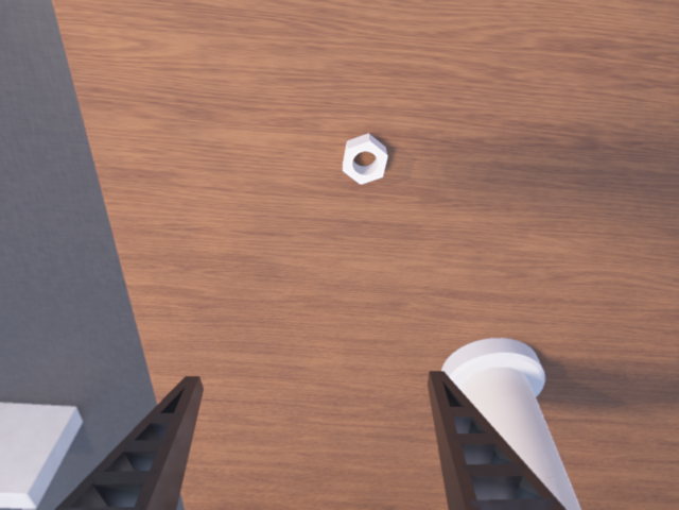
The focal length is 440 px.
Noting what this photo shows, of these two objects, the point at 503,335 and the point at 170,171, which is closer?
the point at 170,171

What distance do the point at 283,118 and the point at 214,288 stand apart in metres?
0.155

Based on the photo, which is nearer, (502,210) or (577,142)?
(577,142)

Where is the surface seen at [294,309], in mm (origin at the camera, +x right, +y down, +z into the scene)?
(-38, 46, 374)

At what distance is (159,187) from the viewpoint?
12.11 inches

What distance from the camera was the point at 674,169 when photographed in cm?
29.7

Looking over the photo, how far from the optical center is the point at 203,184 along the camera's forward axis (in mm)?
306

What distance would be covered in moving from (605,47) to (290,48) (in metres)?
0.181

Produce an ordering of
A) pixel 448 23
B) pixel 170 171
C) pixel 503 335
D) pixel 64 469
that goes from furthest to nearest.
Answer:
pixel 64 469 → pixel 503 335 → pixel 170 171 → pixel 448 23

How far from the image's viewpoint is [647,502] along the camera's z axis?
1.855 feet

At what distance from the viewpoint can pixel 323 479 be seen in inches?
21.22

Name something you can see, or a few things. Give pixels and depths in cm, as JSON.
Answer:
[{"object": "nut", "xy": [367, 170], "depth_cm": 29.1}]

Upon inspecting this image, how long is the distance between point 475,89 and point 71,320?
152.0 centimetres

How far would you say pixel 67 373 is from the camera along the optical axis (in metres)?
1.574

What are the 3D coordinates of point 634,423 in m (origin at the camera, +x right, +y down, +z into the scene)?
(0.312, 0.177, 0.466)

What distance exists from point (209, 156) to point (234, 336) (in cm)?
17.0

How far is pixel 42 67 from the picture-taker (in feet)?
3.176

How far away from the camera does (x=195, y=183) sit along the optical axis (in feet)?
1.003
